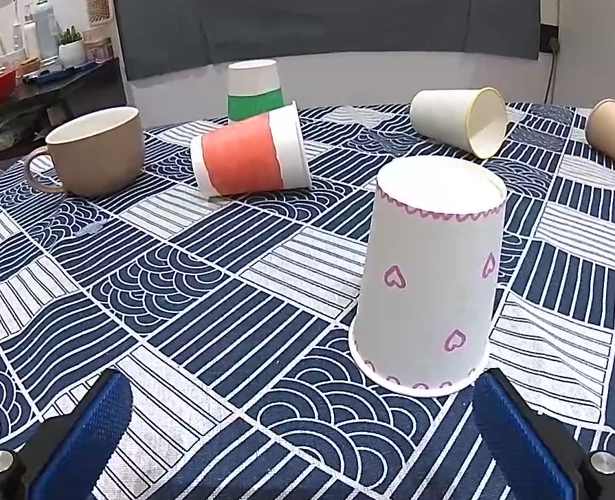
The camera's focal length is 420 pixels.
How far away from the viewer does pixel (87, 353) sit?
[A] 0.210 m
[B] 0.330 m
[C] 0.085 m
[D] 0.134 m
A
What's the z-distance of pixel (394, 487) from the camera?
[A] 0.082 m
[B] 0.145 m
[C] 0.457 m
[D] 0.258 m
B
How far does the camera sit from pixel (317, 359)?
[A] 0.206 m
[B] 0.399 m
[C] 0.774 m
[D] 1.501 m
A
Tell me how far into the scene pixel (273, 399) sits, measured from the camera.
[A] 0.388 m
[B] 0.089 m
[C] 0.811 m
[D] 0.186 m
D
